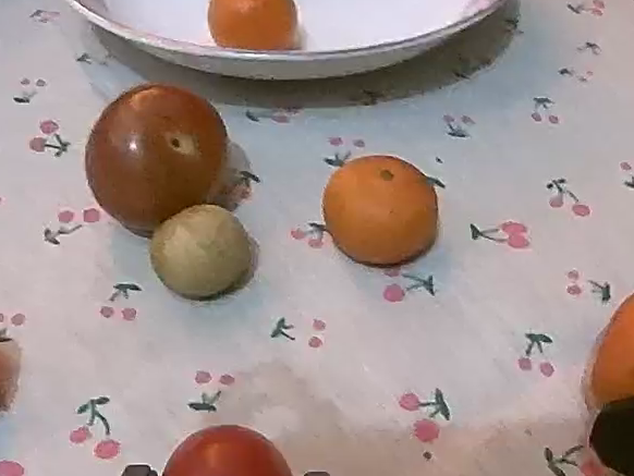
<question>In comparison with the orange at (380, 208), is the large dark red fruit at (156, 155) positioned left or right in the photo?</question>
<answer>left</answer>
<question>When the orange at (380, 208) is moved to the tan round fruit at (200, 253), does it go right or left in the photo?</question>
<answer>left</answer>
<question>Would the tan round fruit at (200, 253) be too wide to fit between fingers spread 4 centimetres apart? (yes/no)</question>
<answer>no</answer>
